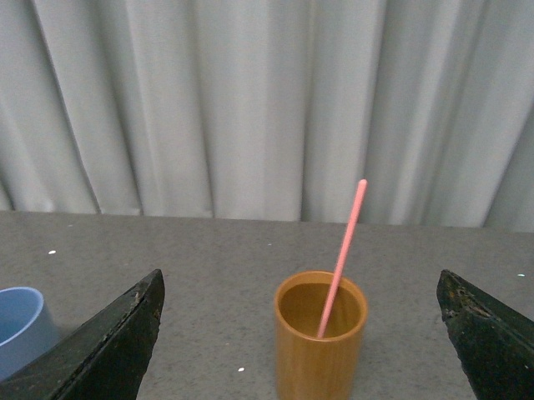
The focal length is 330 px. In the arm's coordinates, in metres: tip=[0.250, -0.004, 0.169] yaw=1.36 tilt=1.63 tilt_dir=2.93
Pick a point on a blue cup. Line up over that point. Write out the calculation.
Blue cup: at (28, 331)
Where the gripper would land: below the picture
Error right in the picture ≈ -0.224 m
Error up in the picture ≈ 0.130 m
Picture right, in the arm's axes = (cos(yaw), sin(yaw)) = (cos(1.36), sin(1.36)) = (0.209, 0.978)
Picture up, in the arm's axes = (-sin(yaw), cos(yaw)) = (-0.978, 0.209)
Move = error right × picture right + error up × picture up = -0.224 × (0.209, 0.978) + 0.130 × (-0.978, 0.209) = (-0.174, -0.192) m
New position = tip + move = (0.250, -0.004) + (-0.174, -0.192) = (0.076, -0.196) m
Length of the move = √((-0.174)² + (-0.192)²) = 0.259 m
Already lined up (within 0.02 m)? 0.259 ≥ 0.02, so no
